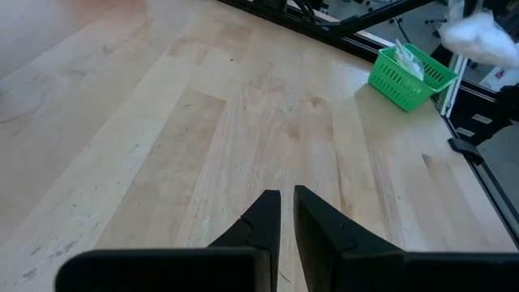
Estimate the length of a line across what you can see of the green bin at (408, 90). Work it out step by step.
Physical span ≈ 10.2 cm
Edges: (378, 56), (432, 93)
Span in the image = sqrt((432 - 378)^2 + (93 - 56)^2) = 65 px
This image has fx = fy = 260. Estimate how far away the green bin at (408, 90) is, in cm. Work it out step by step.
Depth = focal length * physical span / span in the image = 260 * 10.2 / 65 = 40.8 cm
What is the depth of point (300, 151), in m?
0.294
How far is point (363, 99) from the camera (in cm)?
42.1
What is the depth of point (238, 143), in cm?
27.1
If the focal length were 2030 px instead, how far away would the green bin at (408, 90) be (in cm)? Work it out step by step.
Depth = focal length * physical span / span in the image = 2030 * 10.2 / 65 = 318.6 cm
